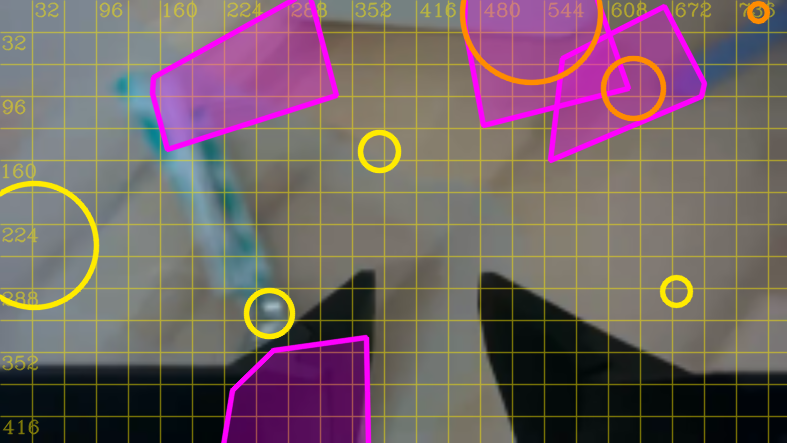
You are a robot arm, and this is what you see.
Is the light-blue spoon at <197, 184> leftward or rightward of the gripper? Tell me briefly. My answer: left.
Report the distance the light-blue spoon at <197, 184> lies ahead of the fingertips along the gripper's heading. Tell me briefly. 10.4cm forward.
